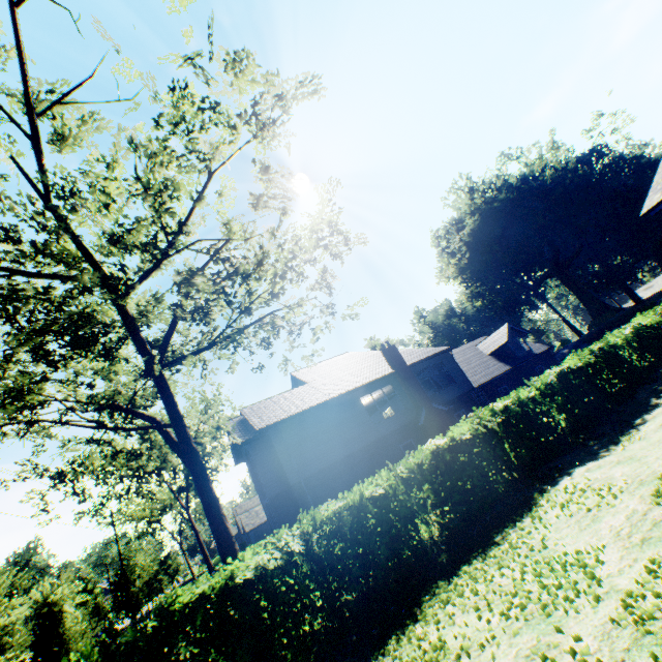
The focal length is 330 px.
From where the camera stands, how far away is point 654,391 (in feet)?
41.3

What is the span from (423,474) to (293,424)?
431 inches

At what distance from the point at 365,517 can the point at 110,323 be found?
8938 mm

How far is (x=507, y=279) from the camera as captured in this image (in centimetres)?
5331

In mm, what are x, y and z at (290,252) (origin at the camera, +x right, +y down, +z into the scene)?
(-1060, -2026, 8586)

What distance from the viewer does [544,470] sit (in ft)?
35.3

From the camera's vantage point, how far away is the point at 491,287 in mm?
55969

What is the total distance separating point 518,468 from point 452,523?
11.1 feet

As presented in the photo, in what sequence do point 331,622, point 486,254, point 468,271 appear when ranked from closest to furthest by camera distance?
point 331,622 < point 486,254 < point 468,271

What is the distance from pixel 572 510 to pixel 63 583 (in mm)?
24443

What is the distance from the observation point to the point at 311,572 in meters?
8.05

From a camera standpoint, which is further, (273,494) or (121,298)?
(273,494)

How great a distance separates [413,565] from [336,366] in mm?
18222

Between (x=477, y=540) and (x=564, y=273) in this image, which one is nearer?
(x=477, y=540)

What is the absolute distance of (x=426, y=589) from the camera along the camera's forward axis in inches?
289

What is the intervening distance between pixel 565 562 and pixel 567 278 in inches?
2265

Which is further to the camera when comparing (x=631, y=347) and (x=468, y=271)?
(x=468, y=271)

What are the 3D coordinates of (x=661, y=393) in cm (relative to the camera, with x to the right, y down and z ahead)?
(1214, 230, 1216)

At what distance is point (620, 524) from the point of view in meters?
5.68

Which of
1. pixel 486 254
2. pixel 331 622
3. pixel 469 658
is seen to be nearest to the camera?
pixel 469 658

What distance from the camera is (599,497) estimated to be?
6.87 meters

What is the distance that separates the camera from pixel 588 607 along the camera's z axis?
172 inches

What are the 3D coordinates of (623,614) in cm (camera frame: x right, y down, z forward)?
(345, 335, 391)
